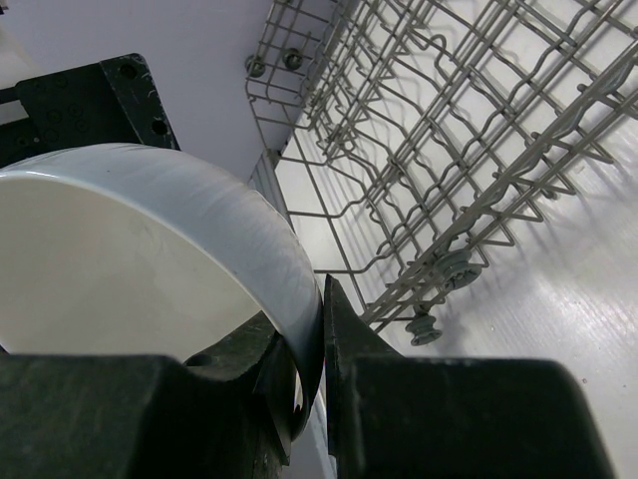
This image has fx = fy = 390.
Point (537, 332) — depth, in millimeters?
I'd estimate 291 millimeters.
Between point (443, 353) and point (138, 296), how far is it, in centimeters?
Roughly 29.0 centimeters in a straight line.
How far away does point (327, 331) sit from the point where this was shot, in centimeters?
Estimated at 9.2 centimeters.
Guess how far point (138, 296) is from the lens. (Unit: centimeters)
Roughly 15.9 centimeters from the viewpoint.
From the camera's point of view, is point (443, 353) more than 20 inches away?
Nope
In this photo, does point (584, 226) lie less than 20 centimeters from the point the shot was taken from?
Nope
